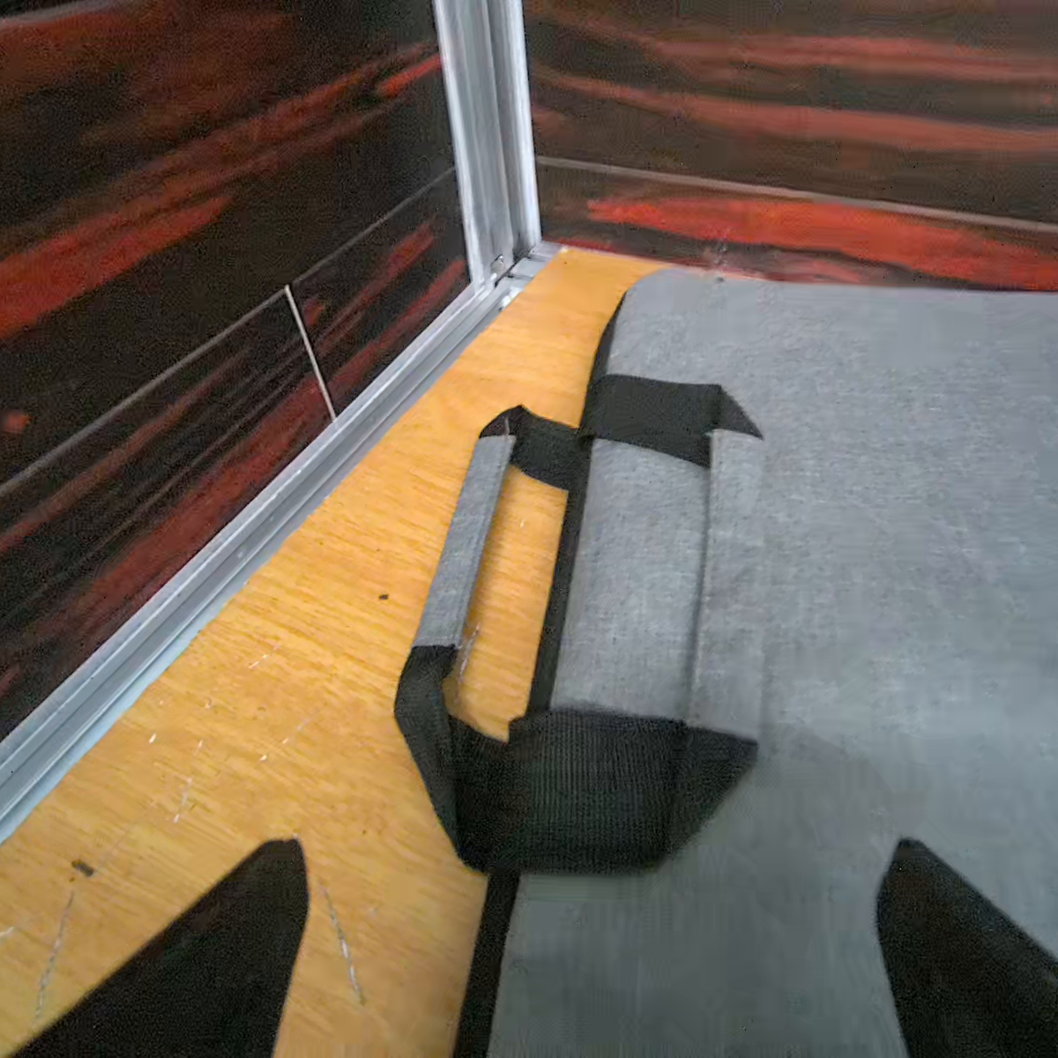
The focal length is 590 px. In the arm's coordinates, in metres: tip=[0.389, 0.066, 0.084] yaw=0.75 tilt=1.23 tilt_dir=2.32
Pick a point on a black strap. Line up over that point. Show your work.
Black strap: pixel (572, 788)
Spot straight below the gripper: (569, 925)
Gap right in the picture ~ 0.001 m
Gap up in the picture ~ 0.026 m
Picture right, in the arm's axes = (cos(yaw), sin(yaw)) = (cos(0.75), sin(0.75)) = (0.732, 0.682)
Picture up, in the arm's axes = (-sin(yaw), cos(yaw)) = (-0.682, 0.732)
Move = gap right * picture right + gap up * picture up = 0.001 * (0.732, 0.682) + 0.026 * (-0.682, 0.732) = (-0.017, 0.020) m
Target = tip + move = (0.389, 0.066) + (-0.017, 0.020) = (0.372, 0.086) m
Length of the move = sqrt((-0.017)**2 + 0.020**2) = 0.026 m
Lined up already (within 0.02 m)? 0.026 >= 0.02, so no
